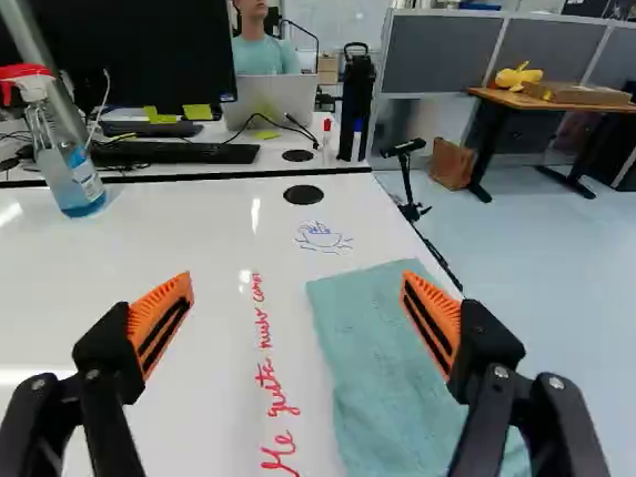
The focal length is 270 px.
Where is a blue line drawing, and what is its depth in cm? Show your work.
Pixel: (316, 237)
Edges: (299, 233), (350, 241)
Span in the image = √((350 − 299)² + (241 − 233)²) = 52 px
True span ≈ 9.2 cm
Distance = focal length × true span / span in the image = 270 × 9.2 / 52 = 47.8 cm
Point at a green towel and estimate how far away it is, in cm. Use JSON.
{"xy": [397, 415], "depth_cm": 23.4}
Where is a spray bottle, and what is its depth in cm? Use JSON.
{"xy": [64, 163], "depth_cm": 46.7}
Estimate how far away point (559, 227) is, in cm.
173.4
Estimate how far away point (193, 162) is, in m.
0.733
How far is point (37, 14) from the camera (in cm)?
49.6
